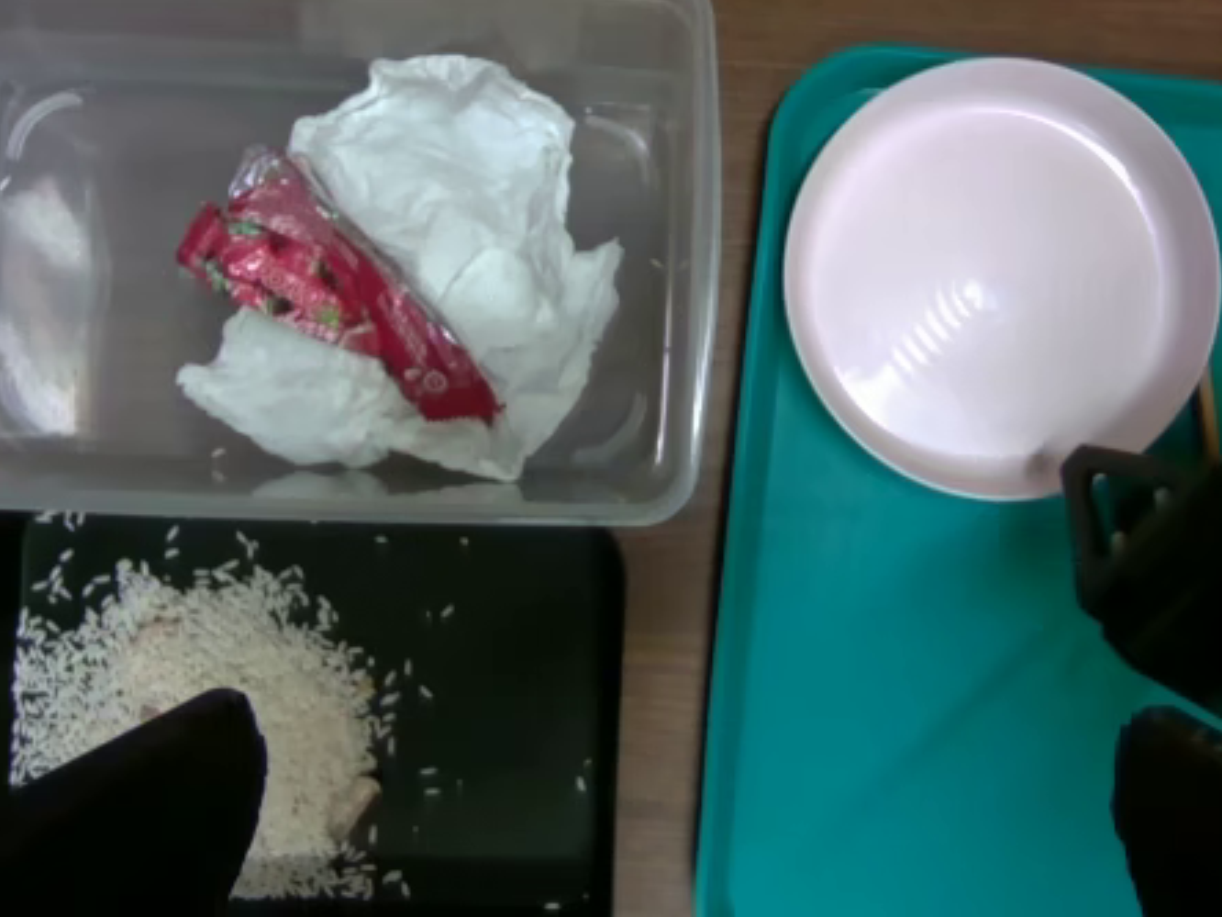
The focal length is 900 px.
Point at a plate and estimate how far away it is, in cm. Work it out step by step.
Location: (1005, 271)
Opposite edges: (808, 369), (1196, 181)
Apparent size = √((1196 − 808)² + (369 − 181)²) = 431 px
Actual size ≈ 18.5 cm
Depth = focal length × actual size / apparent size = 900 × 18.5 / 431 = 38.6 cm
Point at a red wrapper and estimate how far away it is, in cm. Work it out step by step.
Location: (271, 251)
Opposite edges: (226, 207), (483, 378)
Apparent size = √((483 − 226)² + (378 − 207)²) = 309 px
Actual size ≈ 11.7 cm
Depth = focal length × actual size / apparent size = 900 × 11.7 / 309 = 34.1 cm
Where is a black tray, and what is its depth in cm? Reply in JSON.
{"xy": [499, 849], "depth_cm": 38.2}
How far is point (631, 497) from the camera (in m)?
0.374
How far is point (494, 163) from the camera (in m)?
0.364
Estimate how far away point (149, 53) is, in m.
0.365
